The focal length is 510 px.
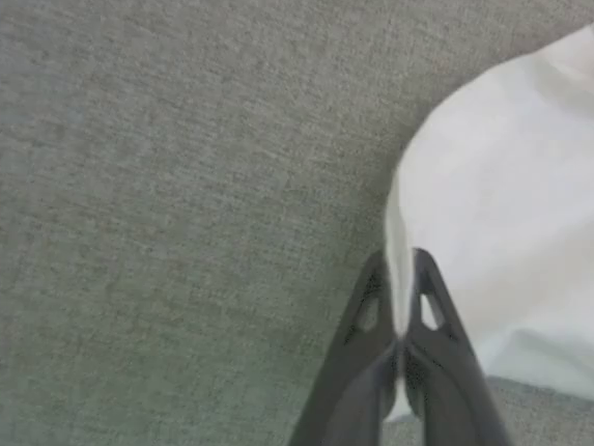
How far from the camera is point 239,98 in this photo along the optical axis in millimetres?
119

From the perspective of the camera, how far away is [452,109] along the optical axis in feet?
0.403

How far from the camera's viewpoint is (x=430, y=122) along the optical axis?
0.397 ft

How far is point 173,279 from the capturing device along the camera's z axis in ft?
0.382

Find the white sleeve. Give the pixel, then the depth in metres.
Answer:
(580,227), 0.129 metres

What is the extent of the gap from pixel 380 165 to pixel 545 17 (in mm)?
67

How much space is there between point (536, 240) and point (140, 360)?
0.100m

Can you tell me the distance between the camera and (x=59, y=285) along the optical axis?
0.113m

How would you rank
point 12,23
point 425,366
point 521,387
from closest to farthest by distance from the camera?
point 425,366
point 12,23
point 521,387

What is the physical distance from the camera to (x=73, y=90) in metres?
0.113

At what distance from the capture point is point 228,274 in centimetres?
11.8

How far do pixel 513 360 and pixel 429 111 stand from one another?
0.068 m

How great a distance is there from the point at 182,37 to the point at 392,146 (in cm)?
5.3

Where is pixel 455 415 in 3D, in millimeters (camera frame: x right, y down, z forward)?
(21, 26, 66)

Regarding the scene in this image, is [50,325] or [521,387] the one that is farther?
[521,387]

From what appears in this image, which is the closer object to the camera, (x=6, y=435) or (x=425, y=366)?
(x=425, y=366)

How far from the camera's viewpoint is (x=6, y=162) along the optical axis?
0.363ft

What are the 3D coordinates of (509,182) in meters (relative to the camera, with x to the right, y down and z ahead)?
(0.055, -0.011, 0.126)
